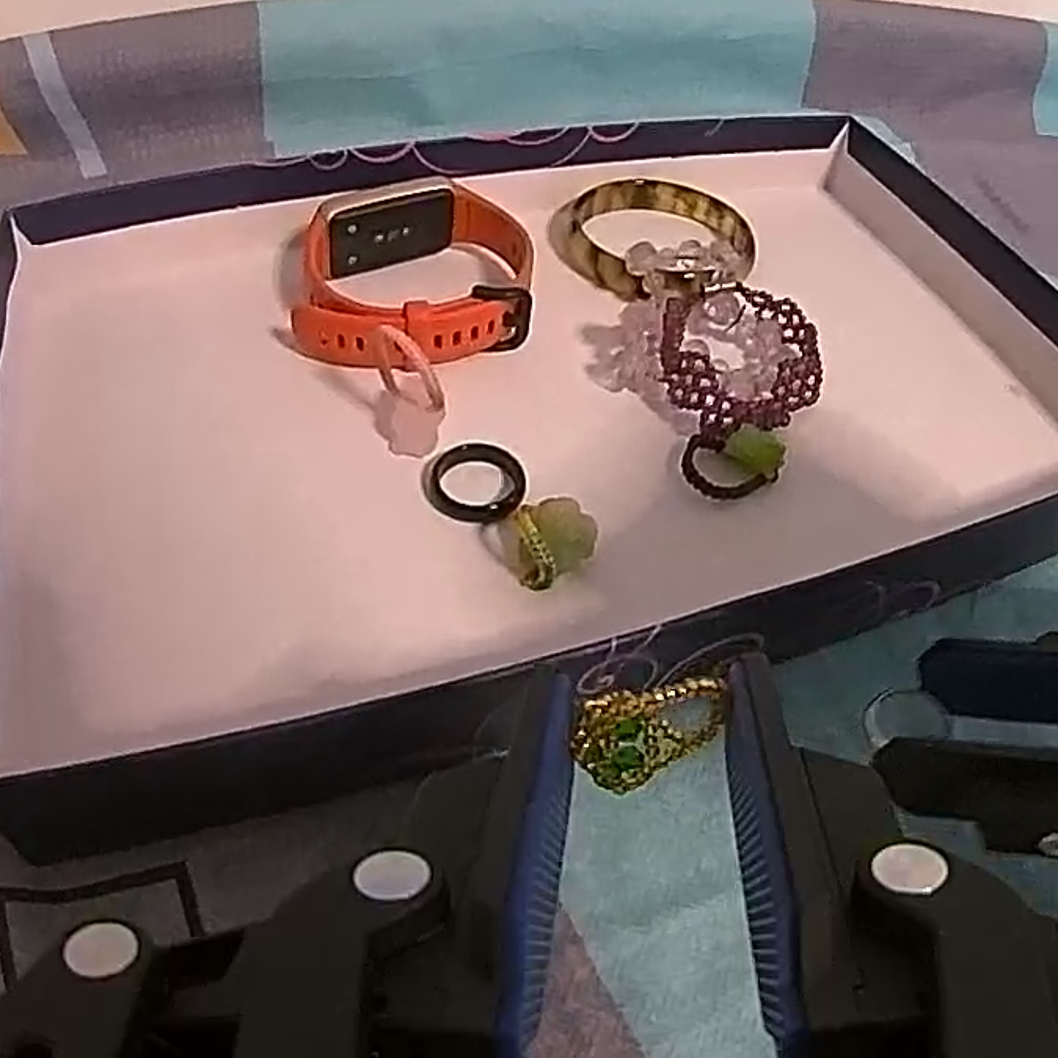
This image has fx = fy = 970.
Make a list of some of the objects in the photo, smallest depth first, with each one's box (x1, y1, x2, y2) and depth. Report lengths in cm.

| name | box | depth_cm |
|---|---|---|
| pink hair tie | [369, 323, 447, 458] | 22.5 |
| purple beaded bracelet | [661, 284, 823, 452] | 24.4 |
| orange fitness band | [289, 181, 532, 367] | 26.4 |

